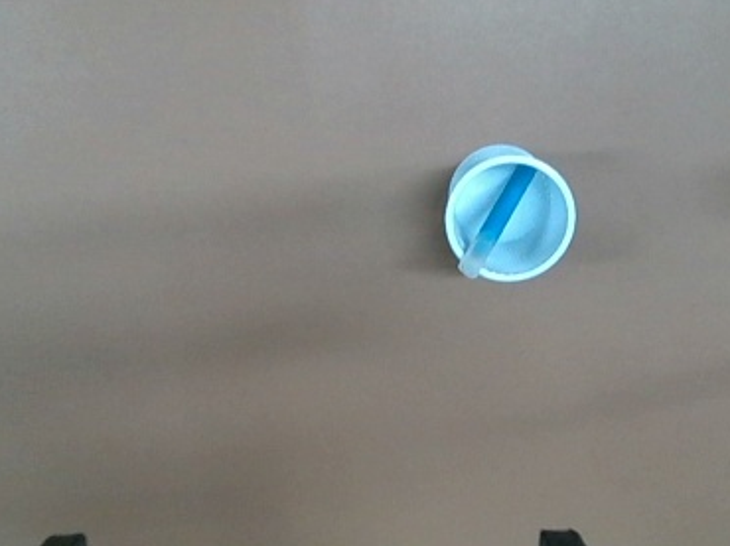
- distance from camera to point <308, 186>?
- 63.5 centimeters
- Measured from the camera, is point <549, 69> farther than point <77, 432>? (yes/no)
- no
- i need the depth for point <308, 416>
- 69.0 centimeters
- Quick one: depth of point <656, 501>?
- 69.0 centimeters
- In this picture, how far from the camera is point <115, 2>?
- 60.6 centimeters
